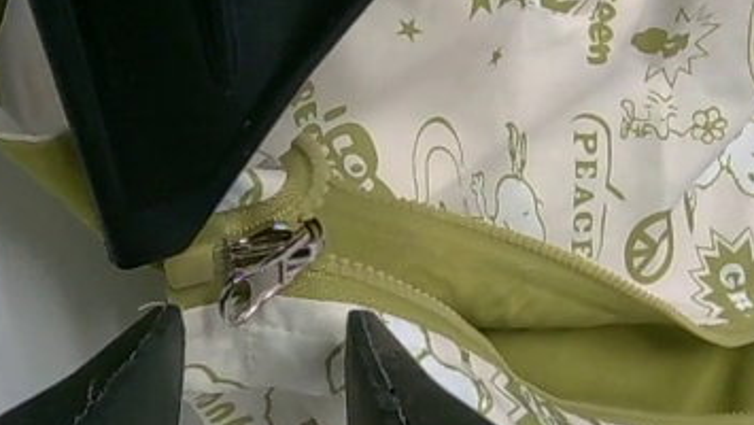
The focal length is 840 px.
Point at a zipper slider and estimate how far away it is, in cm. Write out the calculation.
Location: (266, 260)
Endpoints: (222, 295), (314, 220)
Size in pixels = sqrt((314 - 222)**2 + (295 - 220)**2) = 119 px
Physical size ~ 2.1 cm
Distance from the camera = focal length * physical size / size in pixels = 840 * 2.1 / 119 = 14.8 cm
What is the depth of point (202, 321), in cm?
15.6
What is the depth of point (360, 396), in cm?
12.1
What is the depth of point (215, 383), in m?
0.17
